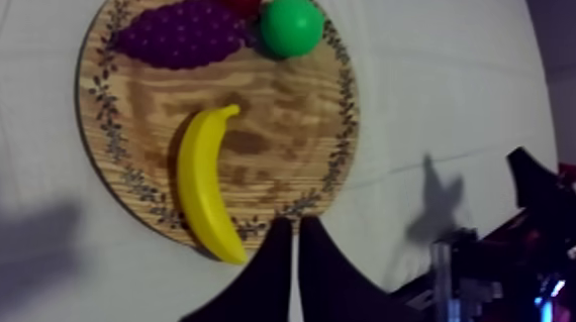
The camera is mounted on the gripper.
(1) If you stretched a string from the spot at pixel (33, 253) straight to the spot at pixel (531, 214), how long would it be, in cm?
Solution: As the crow flies, the spot at pixel (33, 253) to the spot at pixel (531, 214) is 55.3 cm.
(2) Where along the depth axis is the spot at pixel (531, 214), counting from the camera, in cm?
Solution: Seen from the camera, the spot at pixel (531, 214) lies at a depth of 42.8 cm.
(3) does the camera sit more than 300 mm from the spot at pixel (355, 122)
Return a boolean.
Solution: True
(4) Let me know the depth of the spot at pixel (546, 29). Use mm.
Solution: Relative to the camera, the spot at pixel (546, 29) sits at a depth of 1164 mm.
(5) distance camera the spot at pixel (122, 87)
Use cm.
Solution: The spot at pixel (122, 87) is at a depth of 33.3 cm.
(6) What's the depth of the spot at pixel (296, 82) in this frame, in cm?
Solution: Seen from the camera, the spot at pixel (296, 82) lies at a depth of 45.0 cm.
